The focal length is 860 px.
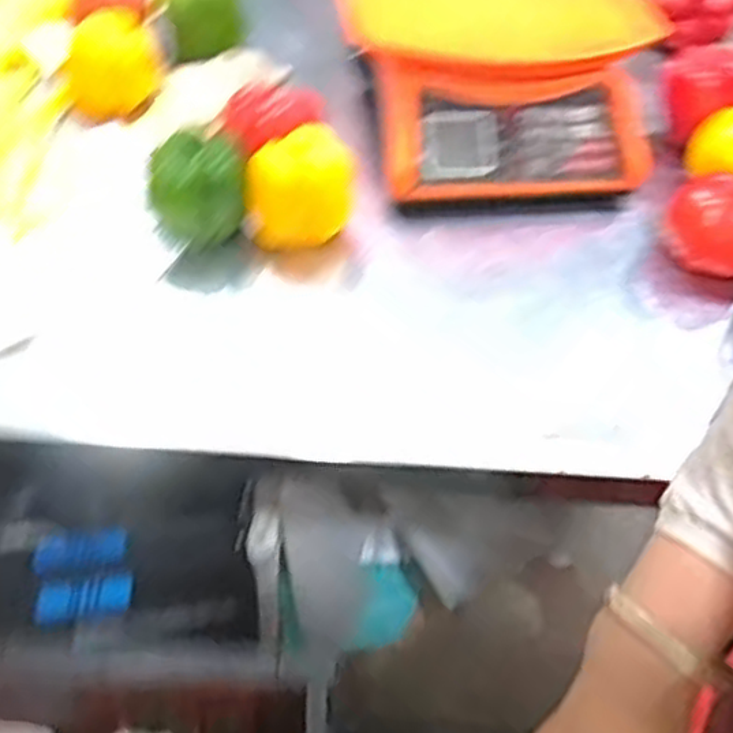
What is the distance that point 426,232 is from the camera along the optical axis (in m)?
0.77

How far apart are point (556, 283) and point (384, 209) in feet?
0.54

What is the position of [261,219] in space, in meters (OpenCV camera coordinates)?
(-0.089, -0.125, 0.717)

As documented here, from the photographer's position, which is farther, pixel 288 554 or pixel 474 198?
pixel 288 554

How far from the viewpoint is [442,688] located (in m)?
1.06

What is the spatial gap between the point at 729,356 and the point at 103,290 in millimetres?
516

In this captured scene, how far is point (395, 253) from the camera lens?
76.5 cm

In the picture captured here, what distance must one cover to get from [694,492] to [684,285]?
426 millimetres

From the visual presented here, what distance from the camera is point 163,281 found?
73.0cm

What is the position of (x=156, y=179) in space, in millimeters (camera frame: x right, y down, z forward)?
(-170, -151, 677)

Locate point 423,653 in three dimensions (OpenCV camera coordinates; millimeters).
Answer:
(64, 330, 1063)

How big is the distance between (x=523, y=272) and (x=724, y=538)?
1.407ft

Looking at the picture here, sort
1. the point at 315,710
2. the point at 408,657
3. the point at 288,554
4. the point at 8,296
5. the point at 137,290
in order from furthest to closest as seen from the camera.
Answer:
the point at 408,657 → the point at 288,554 → the point at 137,290 → the point at 8,296 → the point at 315,710

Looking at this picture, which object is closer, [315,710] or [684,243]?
[315,710]

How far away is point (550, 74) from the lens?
2.507ft

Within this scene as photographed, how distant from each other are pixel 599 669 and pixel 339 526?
577 mm

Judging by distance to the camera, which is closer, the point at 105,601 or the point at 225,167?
the point at 225,167

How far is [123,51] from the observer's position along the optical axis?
810 millimetres

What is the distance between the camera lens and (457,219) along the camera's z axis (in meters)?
0.77

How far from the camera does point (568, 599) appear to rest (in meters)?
1.09

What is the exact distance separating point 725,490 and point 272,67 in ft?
2.15

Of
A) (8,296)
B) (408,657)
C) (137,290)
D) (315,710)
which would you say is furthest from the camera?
(408,657)

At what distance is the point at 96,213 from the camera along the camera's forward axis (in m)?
0.71
